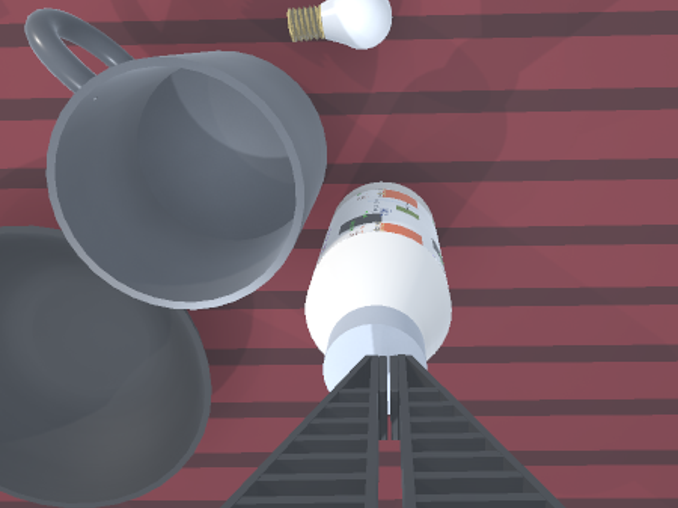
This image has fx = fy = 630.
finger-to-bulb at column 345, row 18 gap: 15.2 centimeters
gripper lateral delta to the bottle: left 0.3 centimeters
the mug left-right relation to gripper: left
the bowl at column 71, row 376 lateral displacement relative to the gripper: left 16.5 centimeters
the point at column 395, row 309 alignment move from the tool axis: right 0.2 centimeters, up 1.2 centimeters
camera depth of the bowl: 33.2 centimeters
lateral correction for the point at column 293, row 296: left
